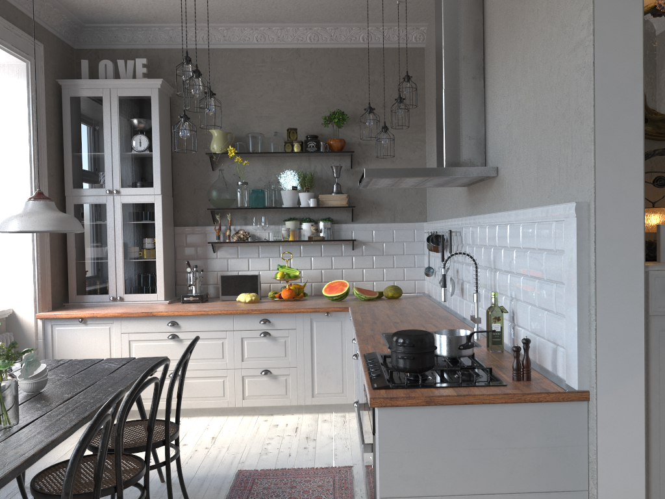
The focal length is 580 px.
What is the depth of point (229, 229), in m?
5.178
